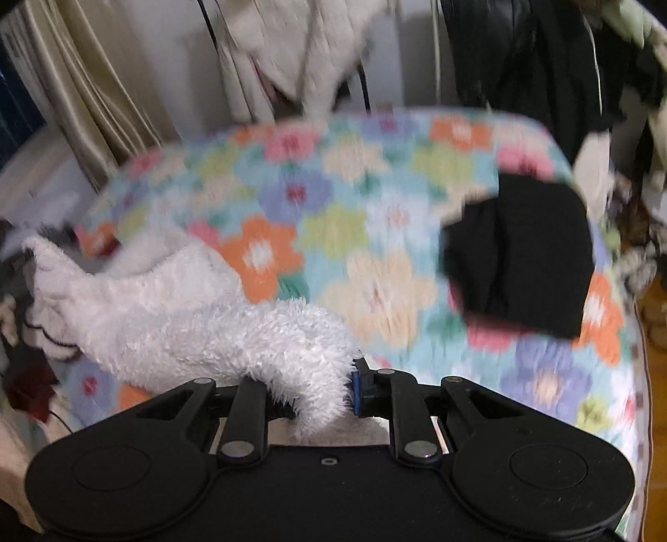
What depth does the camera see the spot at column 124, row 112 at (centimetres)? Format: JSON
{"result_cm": 110.3}
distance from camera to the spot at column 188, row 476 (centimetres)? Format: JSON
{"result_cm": 4.5}
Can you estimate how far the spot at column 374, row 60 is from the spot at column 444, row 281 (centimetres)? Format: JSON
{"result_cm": 108.4}
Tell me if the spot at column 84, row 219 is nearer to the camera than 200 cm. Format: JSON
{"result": true}
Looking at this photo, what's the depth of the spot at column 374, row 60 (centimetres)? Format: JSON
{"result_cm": 100.4}
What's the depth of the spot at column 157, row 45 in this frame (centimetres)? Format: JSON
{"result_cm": 92.9}
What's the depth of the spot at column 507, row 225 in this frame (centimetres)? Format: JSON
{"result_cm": 35.3}
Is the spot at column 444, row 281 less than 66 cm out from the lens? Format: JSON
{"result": true}
